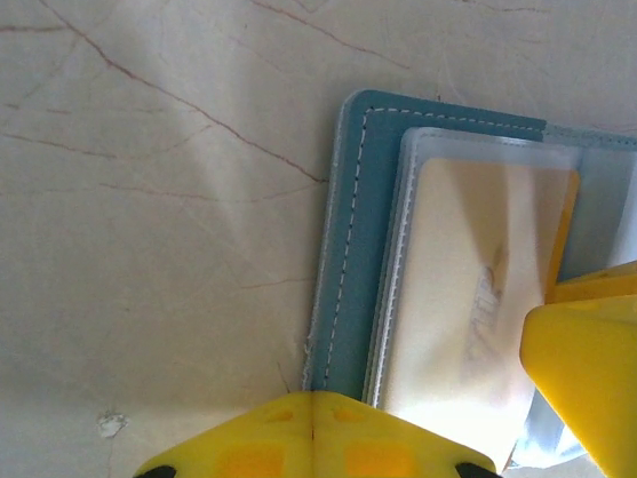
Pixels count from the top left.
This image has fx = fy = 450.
Please report the distance between the lens and the spot at pixel column 71, row 272. Use centimetres. 6.5 centimeters.
Please report the distance between the lens and the spot at pixel column 580, row 205. Use centimetres. 11.3 centimeters.
Please report the distance between the lens and the spot at pixel column 146, row 93. Use centimetres. 6.5 centimeters.
Please report the distance between the lens and the spot at pixel column 161, row 305. Use centimetres. 7.4 centimeters.
